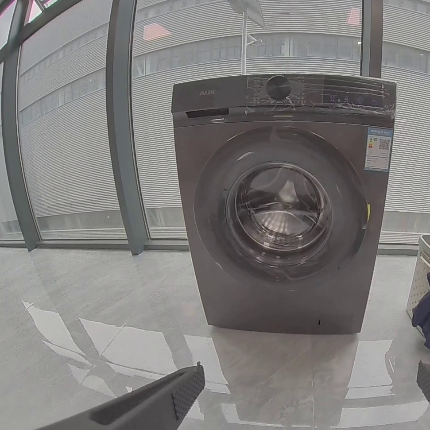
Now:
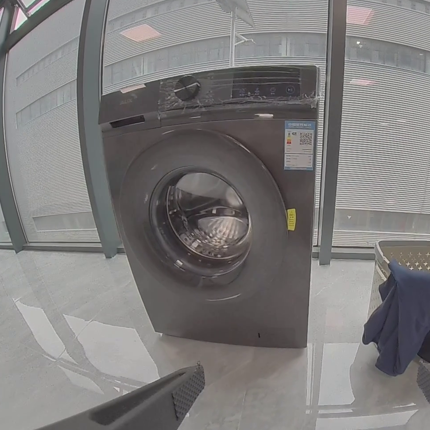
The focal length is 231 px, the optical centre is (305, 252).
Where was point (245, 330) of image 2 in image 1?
[305, 318]
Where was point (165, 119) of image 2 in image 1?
[252, 114]
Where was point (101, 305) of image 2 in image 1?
[139, 302]
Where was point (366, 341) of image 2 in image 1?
[415, 324]
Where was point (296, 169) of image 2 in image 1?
[374, 170]
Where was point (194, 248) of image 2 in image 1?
[265, 240]
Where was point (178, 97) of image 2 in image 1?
[269, 95]
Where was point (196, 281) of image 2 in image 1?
[267, 272]
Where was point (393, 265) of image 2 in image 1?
out of view
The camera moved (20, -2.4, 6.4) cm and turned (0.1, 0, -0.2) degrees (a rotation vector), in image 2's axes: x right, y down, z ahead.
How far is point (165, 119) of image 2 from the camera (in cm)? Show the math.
Match in image 1: (252, 114)
Lens distortion: too large to triangulate
Depth ≈ 44.1 cm
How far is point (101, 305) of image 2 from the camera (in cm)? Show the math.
Match in image 1: (139, 302)
Lens distortion: too large to triangulate
Depth ≈ 87.9 cm
